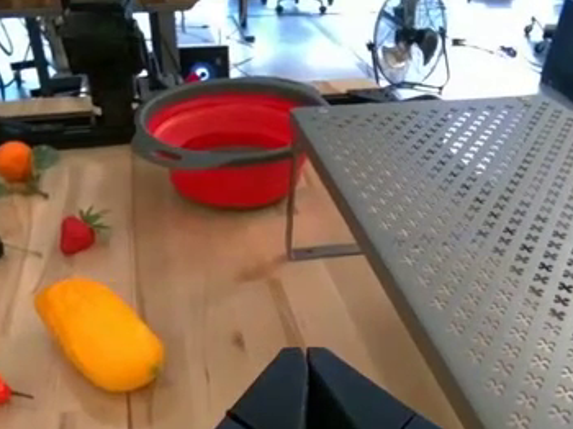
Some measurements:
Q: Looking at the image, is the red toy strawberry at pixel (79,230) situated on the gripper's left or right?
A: left
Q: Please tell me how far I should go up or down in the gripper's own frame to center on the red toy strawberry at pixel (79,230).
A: 2.5 in down
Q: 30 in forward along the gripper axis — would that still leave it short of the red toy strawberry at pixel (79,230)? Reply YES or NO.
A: NO
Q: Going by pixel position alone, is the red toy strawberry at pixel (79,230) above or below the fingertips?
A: above
